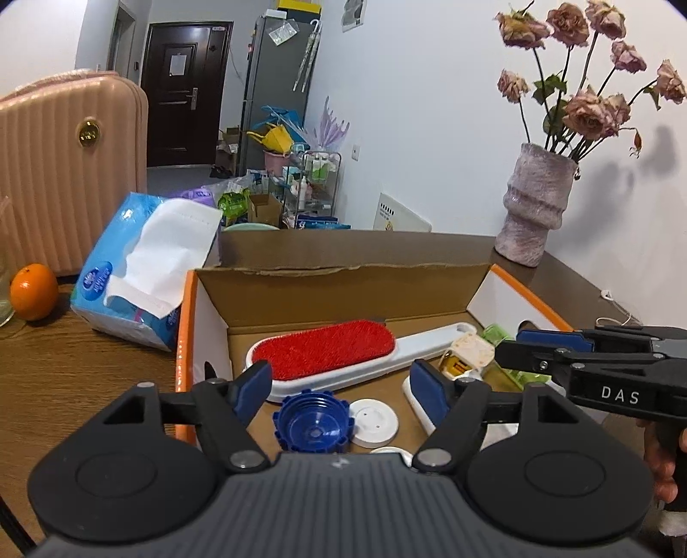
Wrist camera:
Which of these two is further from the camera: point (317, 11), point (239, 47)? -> point (239, 47)
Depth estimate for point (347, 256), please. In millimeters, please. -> 470
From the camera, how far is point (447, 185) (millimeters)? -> 1116
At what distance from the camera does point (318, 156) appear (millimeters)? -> 1886
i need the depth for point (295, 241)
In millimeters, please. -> 480
